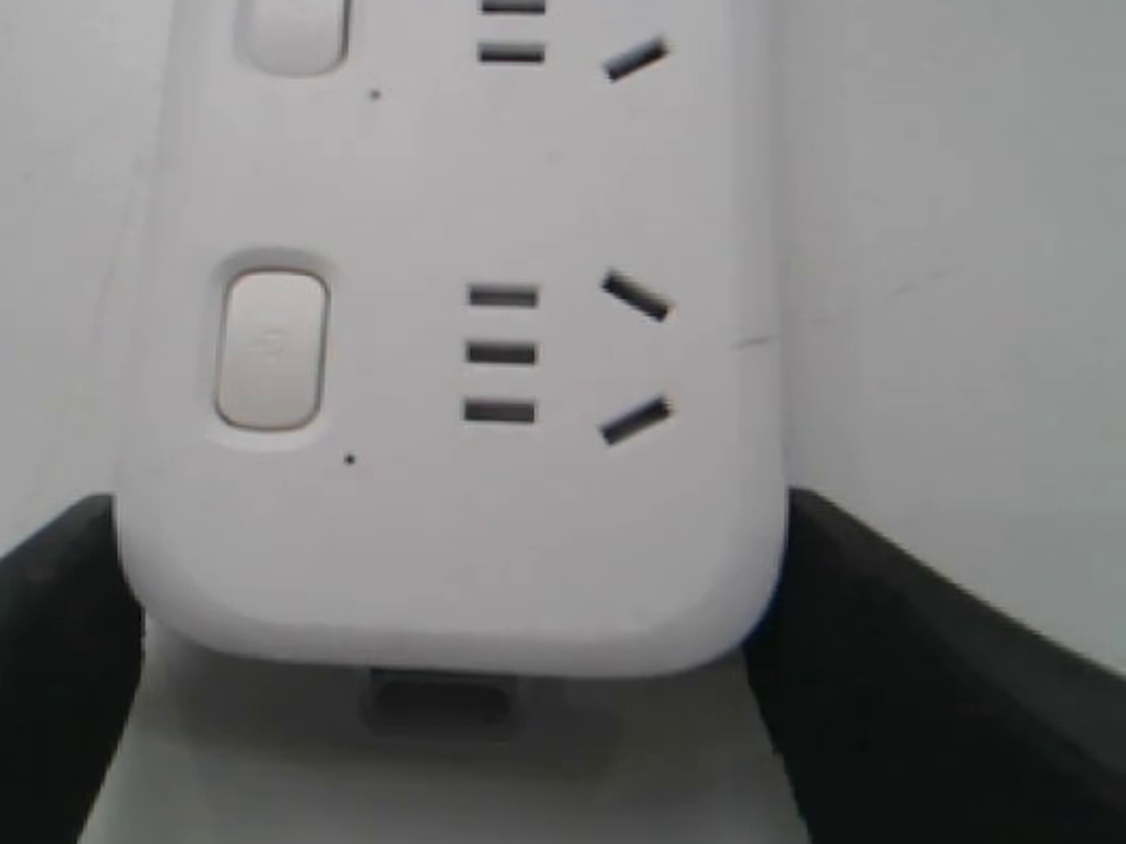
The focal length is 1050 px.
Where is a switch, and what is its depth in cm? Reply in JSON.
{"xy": [274, 308], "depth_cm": 10.0}
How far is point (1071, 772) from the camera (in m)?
0.063
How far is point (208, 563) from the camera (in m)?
0.095
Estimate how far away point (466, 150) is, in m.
0.103
